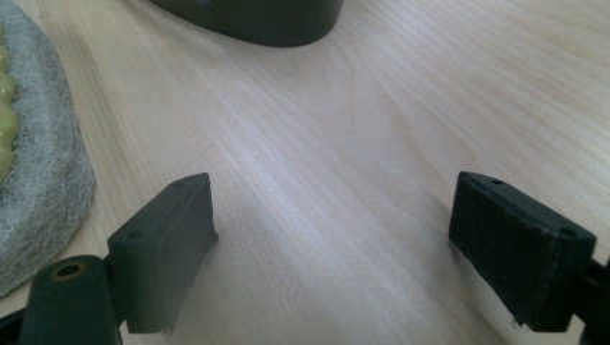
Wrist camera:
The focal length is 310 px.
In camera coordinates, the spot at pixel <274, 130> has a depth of 12.4 centimetres.
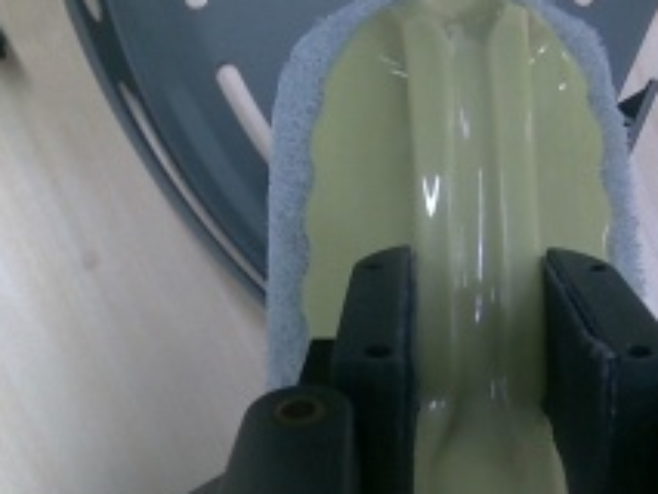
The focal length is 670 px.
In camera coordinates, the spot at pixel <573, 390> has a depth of 8.1 centimetres.
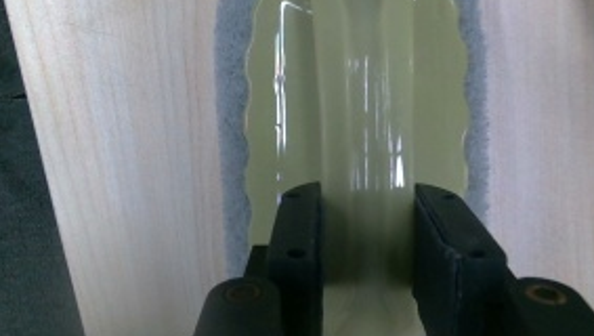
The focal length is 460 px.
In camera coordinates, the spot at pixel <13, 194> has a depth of 25.3 centimetres.
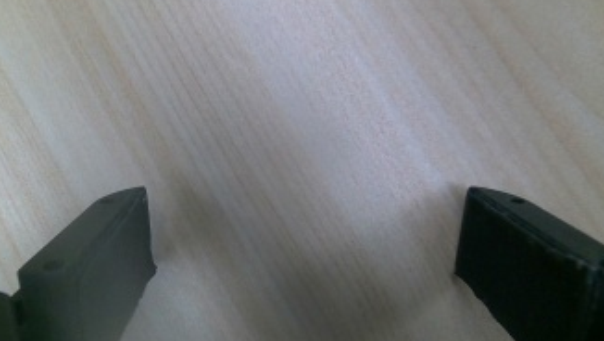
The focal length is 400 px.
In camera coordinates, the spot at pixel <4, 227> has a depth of 10.3 centimetres.
